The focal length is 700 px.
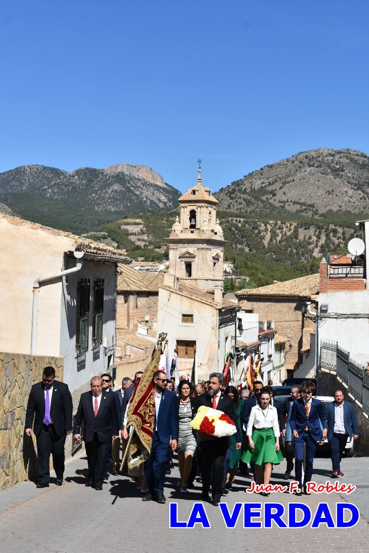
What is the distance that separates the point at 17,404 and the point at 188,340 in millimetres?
30954

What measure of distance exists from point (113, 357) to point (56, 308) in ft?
27.0

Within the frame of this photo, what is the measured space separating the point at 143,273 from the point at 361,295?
110 feet

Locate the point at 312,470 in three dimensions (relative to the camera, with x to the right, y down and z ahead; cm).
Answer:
(222, 337, 1213)

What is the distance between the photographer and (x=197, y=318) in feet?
133

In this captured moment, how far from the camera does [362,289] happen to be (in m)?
28.0

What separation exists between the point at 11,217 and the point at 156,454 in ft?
24.3

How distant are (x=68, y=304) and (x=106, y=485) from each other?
18.2 feet

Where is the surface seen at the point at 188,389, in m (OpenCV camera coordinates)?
(0.06, 1.59, 9.82)

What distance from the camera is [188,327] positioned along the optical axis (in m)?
40.4

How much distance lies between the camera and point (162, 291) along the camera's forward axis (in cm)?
4094

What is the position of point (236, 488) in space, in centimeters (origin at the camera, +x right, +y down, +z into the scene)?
(76, 309, 1021)

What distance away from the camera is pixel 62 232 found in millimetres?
14641

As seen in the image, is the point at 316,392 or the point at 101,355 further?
the point at 316,392

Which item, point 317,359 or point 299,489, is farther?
point 317,359

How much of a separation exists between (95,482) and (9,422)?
1519 millimetres

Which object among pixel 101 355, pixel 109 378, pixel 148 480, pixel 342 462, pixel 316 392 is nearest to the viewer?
pixel 148 480

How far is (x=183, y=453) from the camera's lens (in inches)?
380

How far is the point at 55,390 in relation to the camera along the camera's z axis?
9820mm

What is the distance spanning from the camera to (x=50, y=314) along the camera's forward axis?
570 inches

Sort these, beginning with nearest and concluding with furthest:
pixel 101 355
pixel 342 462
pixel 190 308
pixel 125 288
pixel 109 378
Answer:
pixel 109 378 < pixel 342 462 < pixel 101 355 < pixel 190 308 < pixel 125 288

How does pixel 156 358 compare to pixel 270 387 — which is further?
pixel 270 387

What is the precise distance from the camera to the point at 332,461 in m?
11.3
